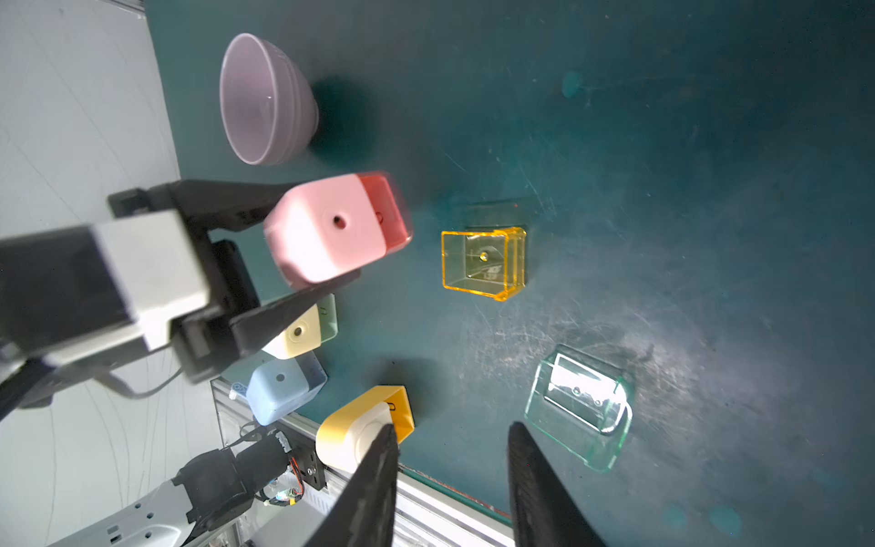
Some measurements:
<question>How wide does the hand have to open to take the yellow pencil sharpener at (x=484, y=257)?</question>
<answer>2.0 in</answer>
